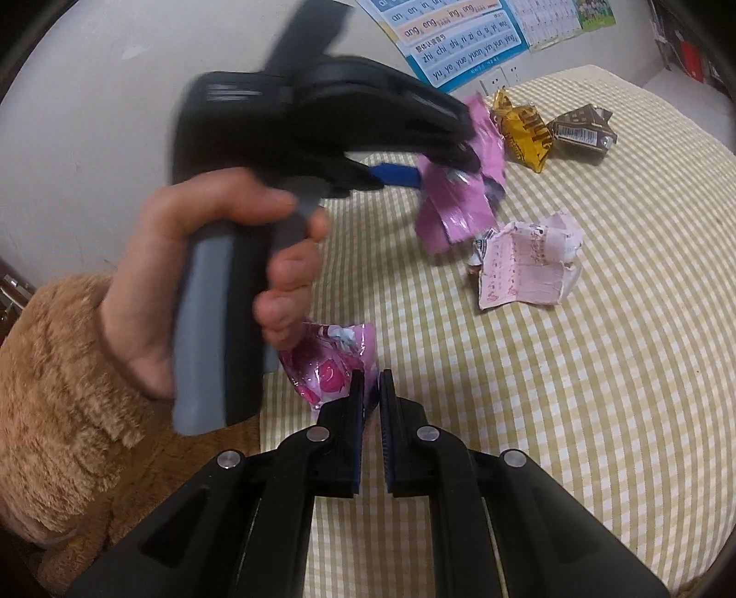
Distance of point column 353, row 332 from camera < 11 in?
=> Yes.
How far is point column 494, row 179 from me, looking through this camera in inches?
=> 7.5 in.
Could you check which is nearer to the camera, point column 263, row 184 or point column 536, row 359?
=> Point column 263, row 184.
